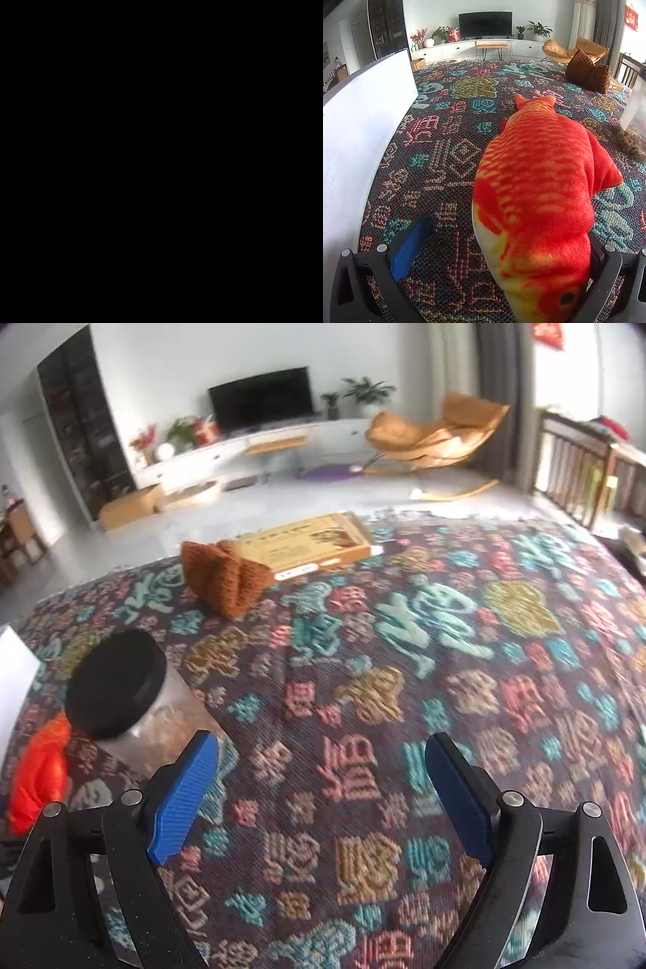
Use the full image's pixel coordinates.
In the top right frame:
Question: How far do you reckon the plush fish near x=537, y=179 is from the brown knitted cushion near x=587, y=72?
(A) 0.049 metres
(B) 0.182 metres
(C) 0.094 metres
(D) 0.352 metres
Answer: D

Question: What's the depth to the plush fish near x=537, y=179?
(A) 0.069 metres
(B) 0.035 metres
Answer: A

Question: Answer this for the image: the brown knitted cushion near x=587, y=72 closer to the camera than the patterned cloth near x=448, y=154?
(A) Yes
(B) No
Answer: B

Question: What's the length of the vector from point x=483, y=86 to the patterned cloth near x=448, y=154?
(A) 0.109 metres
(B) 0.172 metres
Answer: B

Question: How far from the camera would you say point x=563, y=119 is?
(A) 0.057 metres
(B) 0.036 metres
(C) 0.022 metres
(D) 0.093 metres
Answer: D

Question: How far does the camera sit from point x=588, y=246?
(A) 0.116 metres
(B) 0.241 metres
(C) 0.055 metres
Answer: C

